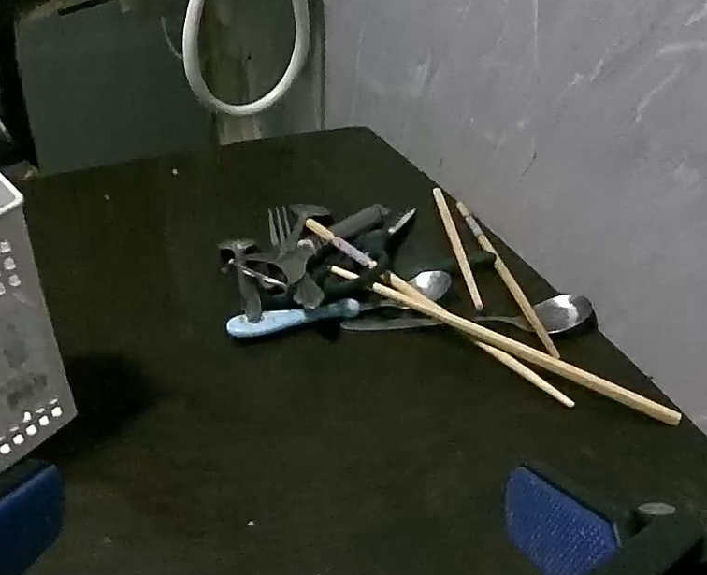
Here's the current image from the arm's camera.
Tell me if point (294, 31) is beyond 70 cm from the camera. yes
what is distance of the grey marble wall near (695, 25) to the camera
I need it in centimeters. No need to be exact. 30
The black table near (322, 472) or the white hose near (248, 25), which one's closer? black table
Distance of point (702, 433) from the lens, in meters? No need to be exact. 0.36
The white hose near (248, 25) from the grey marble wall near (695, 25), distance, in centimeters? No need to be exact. 80
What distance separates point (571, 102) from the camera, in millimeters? 430
